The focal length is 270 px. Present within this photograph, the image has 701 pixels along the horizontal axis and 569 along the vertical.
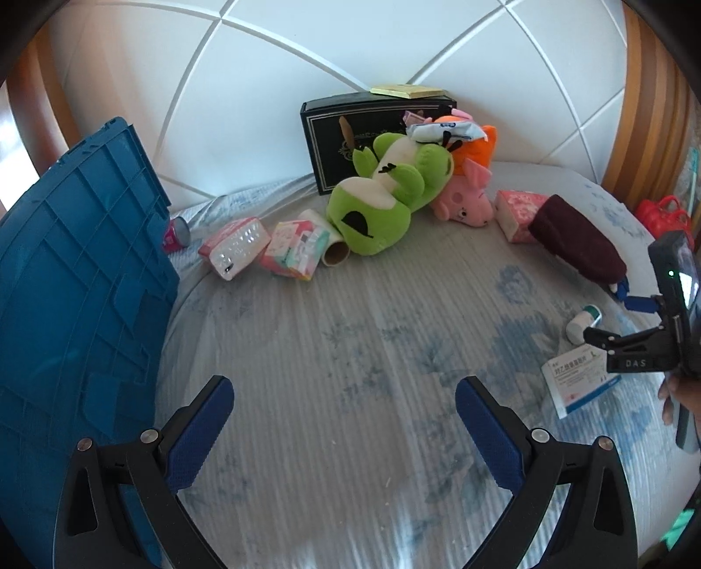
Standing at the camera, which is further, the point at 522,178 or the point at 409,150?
the point at 522,178

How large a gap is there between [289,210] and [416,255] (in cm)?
26.2

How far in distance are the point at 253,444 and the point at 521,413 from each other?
0.980 feet

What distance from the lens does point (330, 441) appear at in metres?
0.252

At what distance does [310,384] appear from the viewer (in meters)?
0.293

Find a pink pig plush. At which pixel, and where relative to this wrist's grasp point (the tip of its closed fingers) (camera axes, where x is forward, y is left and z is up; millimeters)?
[469,201], offset (248, -196, 190)

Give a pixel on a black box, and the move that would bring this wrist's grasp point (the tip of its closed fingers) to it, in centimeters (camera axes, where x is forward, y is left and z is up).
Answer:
[346, 140], offset (28.0, -0.1, 31.0)

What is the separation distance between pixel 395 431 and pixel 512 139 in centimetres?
72.9

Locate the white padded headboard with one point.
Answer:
(306, 65)

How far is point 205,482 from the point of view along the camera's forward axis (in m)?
0.228

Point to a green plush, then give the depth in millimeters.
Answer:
(377, 197), 331 millimeters

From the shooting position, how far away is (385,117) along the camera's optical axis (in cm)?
38.9

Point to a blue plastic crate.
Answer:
(74, 306)

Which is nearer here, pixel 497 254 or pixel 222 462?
pixel 222 462

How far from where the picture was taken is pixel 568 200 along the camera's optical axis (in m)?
0.440

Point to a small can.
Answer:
(177,234)

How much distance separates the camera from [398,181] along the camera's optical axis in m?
0.311

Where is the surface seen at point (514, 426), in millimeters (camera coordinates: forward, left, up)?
(71, -57, -43)

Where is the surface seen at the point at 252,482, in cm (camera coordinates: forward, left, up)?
(22.9, 10.1, -19.7)

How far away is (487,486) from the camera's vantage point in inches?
7.69

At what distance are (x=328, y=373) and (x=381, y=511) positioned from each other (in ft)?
0.544

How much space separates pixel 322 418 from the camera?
0.268 meters

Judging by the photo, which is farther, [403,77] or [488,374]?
[403,77]
